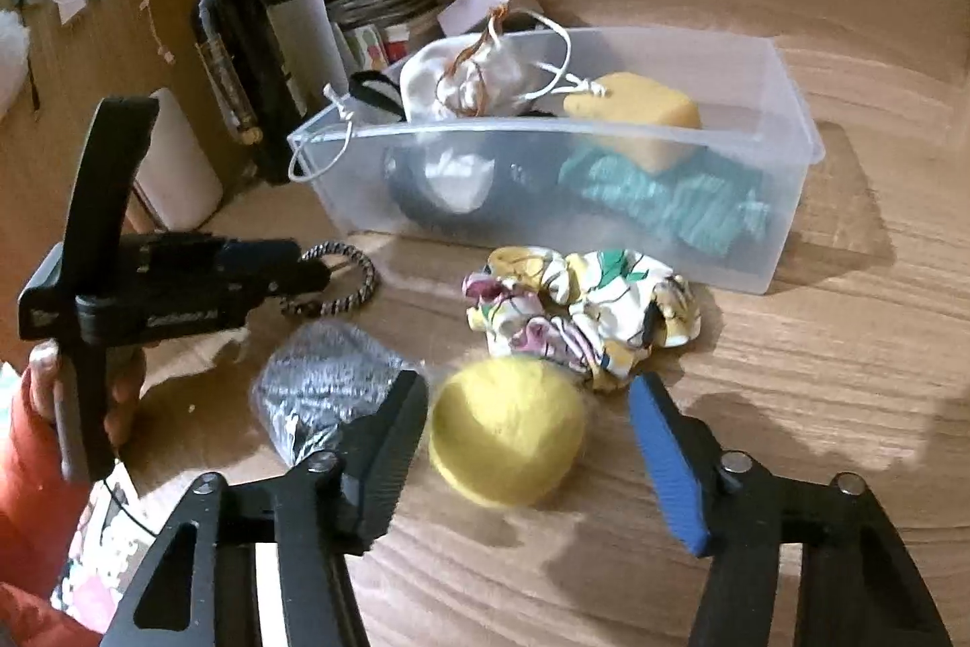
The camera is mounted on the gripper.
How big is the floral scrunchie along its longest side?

About 89 mm.

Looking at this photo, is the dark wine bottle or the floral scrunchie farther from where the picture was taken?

The dark wine bottle.

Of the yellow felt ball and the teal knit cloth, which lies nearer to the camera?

The yellow felt ball.

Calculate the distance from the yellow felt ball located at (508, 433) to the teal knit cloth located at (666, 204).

About 99 mm.

